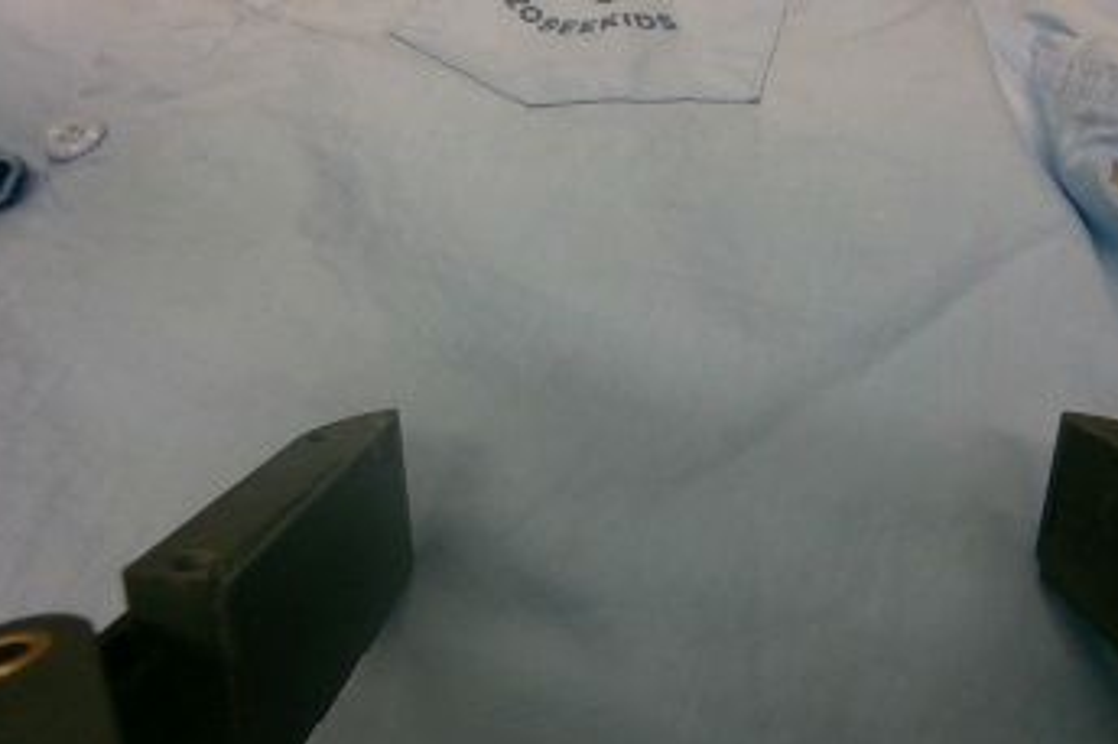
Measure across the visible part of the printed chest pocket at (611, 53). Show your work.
Physical size ≈ 7.7 cm
Opposite edges: (424, 53), (771, 53)
Size in the image = 771 - 424 = 347 px
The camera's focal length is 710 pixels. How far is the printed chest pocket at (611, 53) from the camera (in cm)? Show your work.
Distance from the camera = focal length * physical size / size in the image = 710 * 7.7 / 347 = 15.8 cm
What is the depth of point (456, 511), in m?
0.10
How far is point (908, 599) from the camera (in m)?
0.10
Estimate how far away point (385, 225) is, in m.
0.13
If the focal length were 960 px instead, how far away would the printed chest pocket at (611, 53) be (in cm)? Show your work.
Distance from the camera = focal length * physical size / size in the image = 960 * 7.7 / 347 = 21.3 cm
